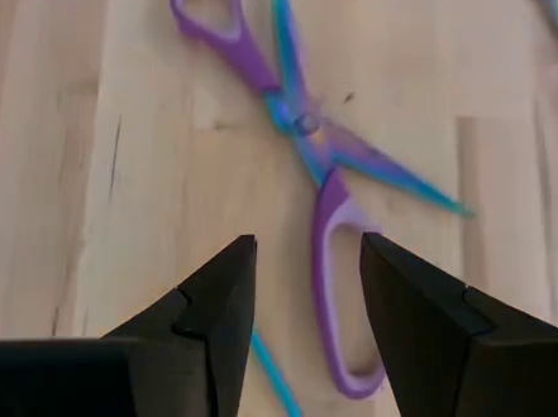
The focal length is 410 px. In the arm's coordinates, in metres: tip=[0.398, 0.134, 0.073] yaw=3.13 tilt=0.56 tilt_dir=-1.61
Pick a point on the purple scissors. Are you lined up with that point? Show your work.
Purple scissors: pixel (310, 152)
Going straight down, the gripper lands at: (298, 265)
Error right in the image ≈ 0.006 m
Error up in the image ≈ 0.053 m
Image right, in the arm's axes = (cos(yaw), sin(yaw)) = (cos(3.13), sin(3.13)) = (-1.000, 0.012)
Image up, in the arm's axes = (-sin(yaw), cos(yaw)) = (-0.012, -1.000)
Move = error right × image right + error up × image up = 0.006 × (-1.000, 0.012) + 0.053 × (-0.012, -1.000) = (-0.007, -0.053) m
New position = tip + move = (0.398, 0.134) + (-0.007, -0.053) = (0.391, 0.081) m
Distance to move = √((-0.007)² + (-0.053)²) = 0.053 m
Lined up (within 0.02 m)? 0.053 ≥ 0.02, so no
